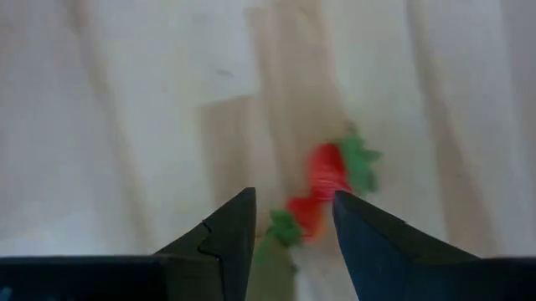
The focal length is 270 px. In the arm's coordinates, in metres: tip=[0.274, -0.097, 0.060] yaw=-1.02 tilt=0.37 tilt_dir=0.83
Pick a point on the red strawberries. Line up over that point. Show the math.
Red strawberries: pixel (322, 181)
Spot straight below the gripper: (297, 186)
Offset right in the image ≈ 0.014 m
Offset up in the image ≈ 0.004 m
Image right, in the arm's axes = (cos(yaw), sin(yaw)) = (cos(-1.02), sin(-1.02)) = (0.523, -0.852)
Image up, in the arm's axes = (-sin(yaw), cos(yaw)) = (0.852, 0.523)
Move = offset right * image right + offset up * image up = 0.014 * (0.523, -0.852) + 0.004 * (0.852, 0.523) = (0.011, -0.010) m
Target = tip + move = (0.274, -0.097) + (0.011, -0.010) = (0.285, -0.107) m
Distance to move = sqrt(0.011^2 + (-0.010)^2) = 0.015 m
Lined up to begin with (within 0.02 m)? 0.015 < 0.02, so yes
